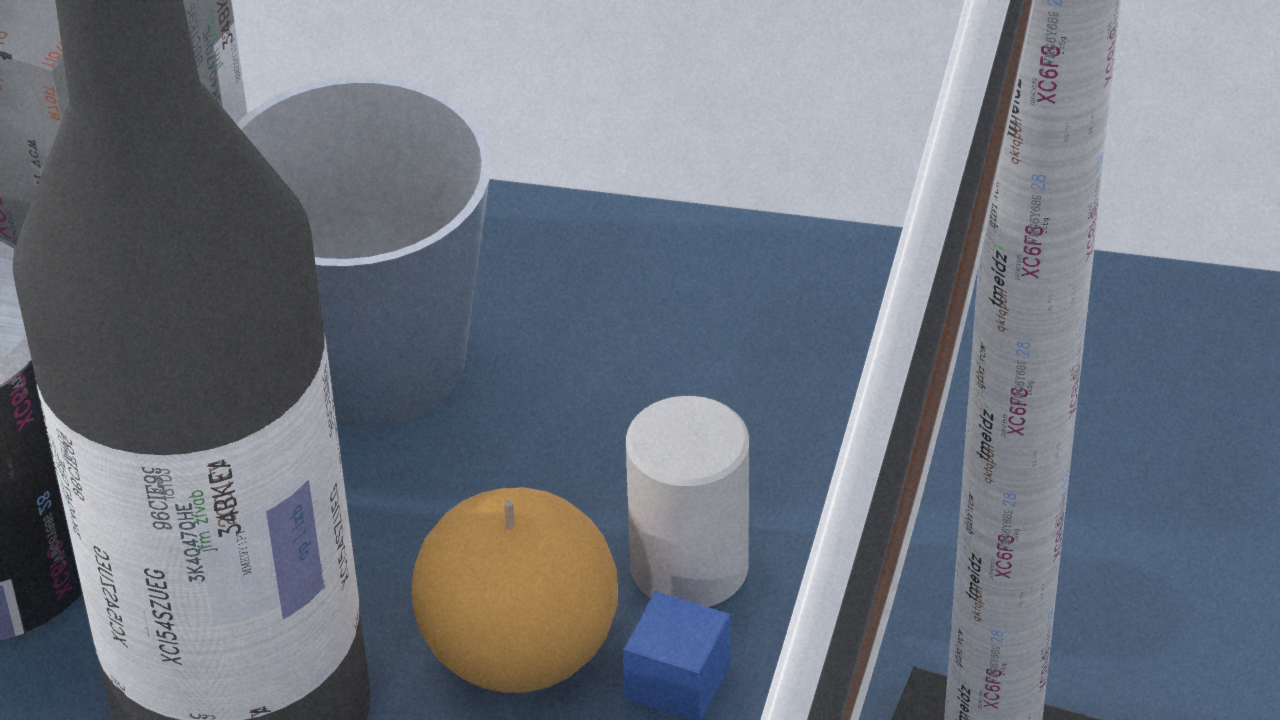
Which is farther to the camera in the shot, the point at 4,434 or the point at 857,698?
the point at 4,434

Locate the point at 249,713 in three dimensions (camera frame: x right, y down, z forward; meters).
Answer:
(-0.109, 0.098, 0.903)

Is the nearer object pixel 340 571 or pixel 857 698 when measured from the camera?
pixel 857 698

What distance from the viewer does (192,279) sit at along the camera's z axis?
79.4cm

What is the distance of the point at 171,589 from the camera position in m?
0.86

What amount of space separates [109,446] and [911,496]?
0.779 feet

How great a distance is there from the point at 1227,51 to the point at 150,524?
1777 millimetres

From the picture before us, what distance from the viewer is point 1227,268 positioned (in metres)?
1.08

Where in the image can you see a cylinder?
[688, 499]

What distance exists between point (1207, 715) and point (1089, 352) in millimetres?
150

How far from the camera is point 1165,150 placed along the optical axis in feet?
7.95

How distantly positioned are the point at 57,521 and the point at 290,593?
0.362 ft

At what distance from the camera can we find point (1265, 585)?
98.3cm

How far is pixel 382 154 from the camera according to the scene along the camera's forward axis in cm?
104.1

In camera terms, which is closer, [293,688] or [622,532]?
[293,688]

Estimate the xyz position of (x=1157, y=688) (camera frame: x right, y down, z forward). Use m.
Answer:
(0.152, 0.097, 0.956)

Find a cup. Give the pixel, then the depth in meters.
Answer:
(378, 201), 1.052 meters

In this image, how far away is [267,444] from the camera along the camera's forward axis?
32.90 inches

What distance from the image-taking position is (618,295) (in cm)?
107.6
